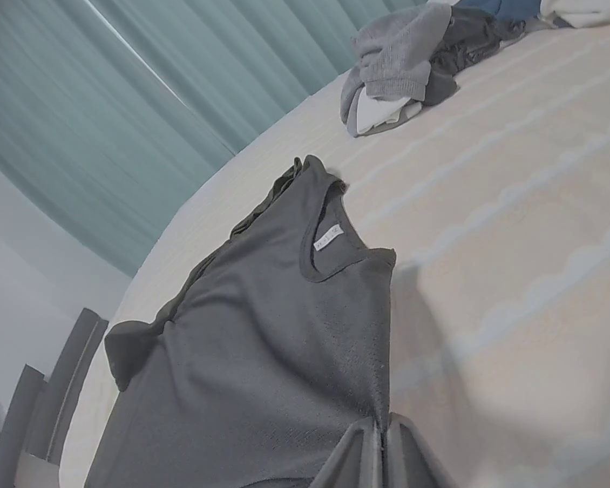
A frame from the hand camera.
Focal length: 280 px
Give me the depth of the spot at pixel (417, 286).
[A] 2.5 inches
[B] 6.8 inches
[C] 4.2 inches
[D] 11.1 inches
B

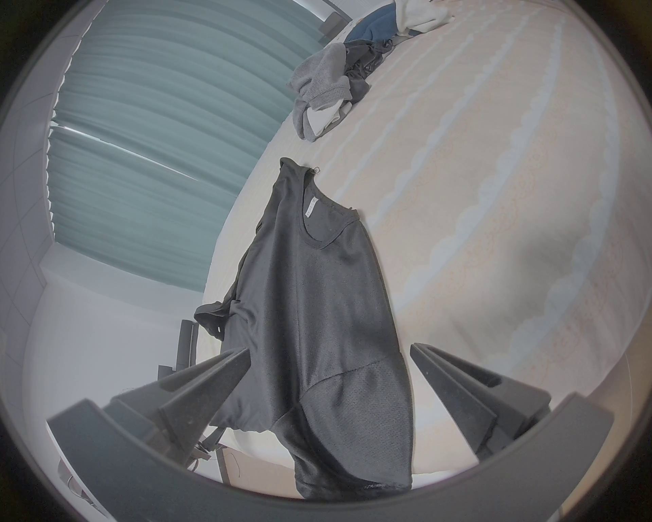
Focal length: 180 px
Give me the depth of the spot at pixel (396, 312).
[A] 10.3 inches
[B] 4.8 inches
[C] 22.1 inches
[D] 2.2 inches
B

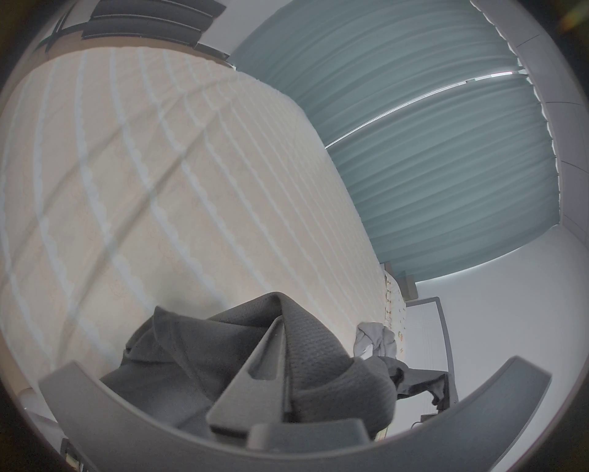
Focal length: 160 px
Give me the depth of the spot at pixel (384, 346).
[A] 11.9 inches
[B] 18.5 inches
B

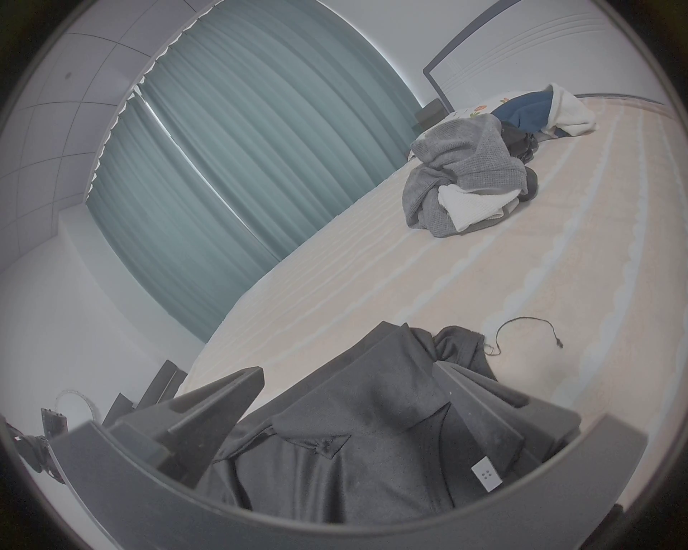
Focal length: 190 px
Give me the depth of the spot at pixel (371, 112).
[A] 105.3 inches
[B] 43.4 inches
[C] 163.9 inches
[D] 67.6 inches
B

